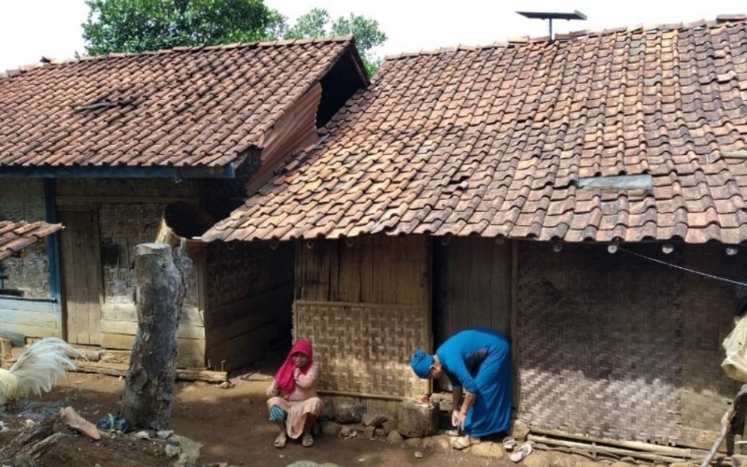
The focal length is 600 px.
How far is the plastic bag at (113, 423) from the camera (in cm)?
536.7
